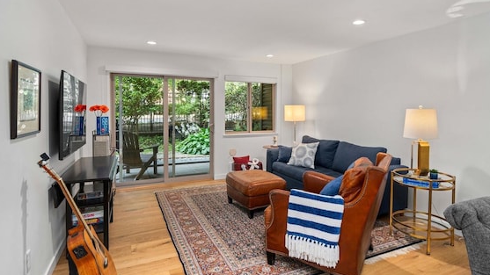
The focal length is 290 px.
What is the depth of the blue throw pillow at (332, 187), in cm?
229.1
